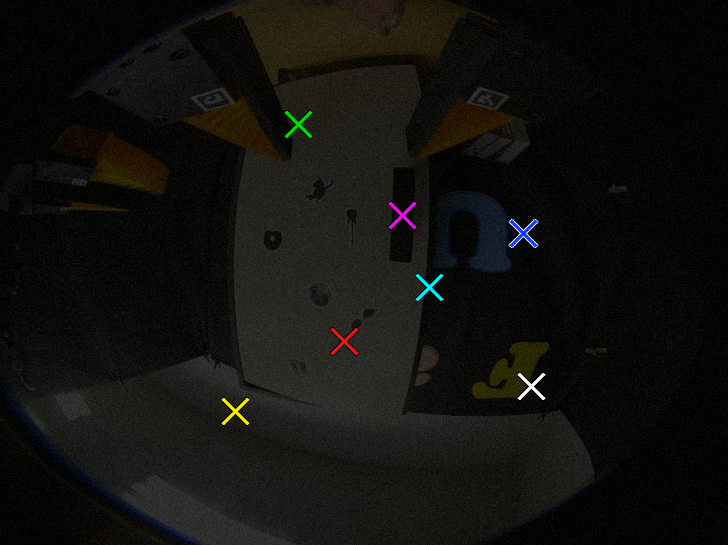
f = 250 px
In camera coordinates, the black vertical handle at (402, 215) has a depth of 38 centimetres.
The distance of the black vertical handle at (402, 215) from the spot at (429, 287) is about 14 centimetres.
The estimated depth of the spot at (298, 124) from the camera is 38 centimetres.
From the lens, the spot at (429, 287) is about 40 centimetres away.
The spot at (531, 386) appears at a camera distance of 76 centimetres.
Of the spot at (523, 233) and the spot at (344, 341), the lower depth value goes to the spot at (344, 341).
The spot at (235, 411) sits 156 centimetres from the camera.
